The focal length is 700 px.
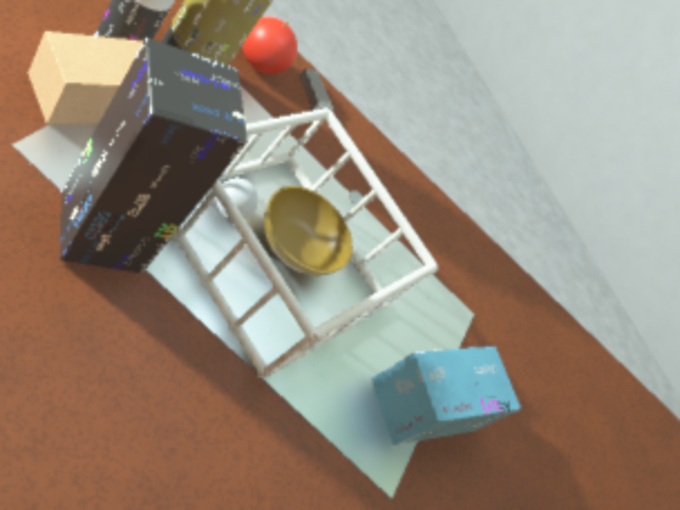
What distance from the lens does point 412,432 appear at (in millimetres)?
681

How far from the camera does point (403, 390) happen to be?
693mm

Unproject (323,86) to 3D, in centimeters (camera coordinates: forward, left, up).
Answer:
(92.5, 2.3, 22.3)

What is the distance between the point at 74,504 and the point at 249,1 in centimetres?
49.1

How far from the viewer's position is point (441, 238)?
937 mm

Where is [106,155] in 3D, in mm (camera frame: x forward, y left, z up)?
(527, 177, 76)

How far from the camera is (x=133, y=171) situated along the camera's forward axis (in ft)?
1.658

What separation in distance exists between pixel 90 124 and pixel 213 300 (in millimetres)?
213

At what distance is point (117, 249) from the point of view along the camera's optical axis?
589 millimetres

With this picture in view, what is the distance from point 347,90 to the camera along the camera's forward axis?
271.8cm

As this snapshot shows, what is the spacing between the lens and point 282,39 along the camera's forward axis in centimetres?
84.7

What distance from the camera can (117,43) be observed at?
26.63 inches

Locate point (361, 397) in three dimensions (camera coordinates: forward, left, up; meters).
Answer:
(0.710, -0.021, -0.143)

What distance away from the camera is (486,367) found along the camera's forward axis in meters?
0.737
